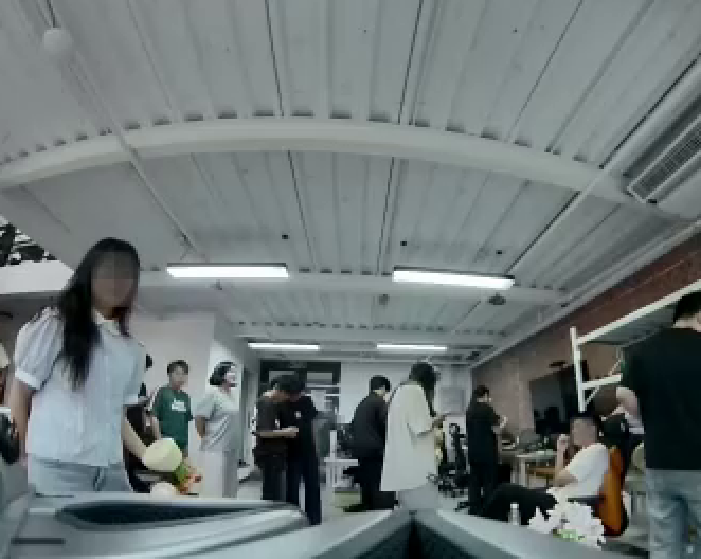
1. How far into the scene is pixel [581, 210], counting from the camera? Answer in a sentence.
Looking through the camera, pixel [581, 210] is about 261.5 centimetres away.
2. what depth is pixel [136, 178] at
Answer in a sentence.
The camera is separated from pixel [136, 178] by 272.7 centimetres.
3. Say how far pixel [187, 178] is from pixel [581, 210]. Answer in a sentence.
The vector from pixel [187, 178] to pixel [581, 210] has a length of 356.9 centimetres.
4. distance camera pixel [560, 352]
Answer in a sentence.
Pixel [560, 352] has a depth from the camera of 389.5 centimetres.
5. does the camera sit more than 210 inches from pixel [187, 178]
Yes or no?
no
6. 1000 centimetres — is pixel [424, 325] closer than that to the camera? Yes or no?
yes
